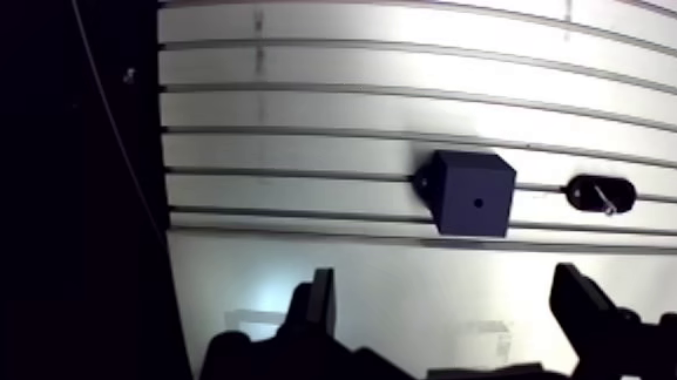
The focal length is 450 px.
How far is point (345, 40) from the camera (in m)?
0.46
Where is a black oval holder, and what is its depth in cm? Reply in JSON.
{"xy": [600, 196], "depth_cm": 50.0}
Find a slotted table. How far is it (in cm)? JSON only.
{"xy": [339, 104], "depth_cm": 48.1}
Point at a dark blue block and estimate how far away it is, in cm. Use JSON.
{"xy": [472, 196], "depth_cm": 45.0}
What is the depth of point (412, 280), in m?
0.56
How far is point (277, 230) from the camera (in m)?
0.54
